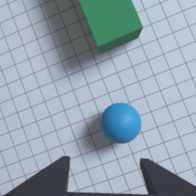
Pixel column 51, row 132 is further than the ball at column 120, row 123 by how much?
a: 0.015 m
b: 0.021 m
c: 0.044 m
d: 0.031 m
c
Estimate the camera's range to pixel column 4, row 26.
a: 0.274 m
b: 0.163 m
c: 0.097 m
a
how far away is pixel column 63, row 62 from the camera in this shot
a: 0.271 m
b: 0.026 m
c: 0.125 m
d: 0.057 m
a
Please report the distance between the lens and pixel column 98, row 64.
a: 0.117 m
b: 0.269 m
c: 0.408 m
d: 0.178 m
b
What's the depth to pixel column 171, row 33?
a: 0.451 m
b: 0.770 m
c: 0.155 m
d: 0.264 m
d
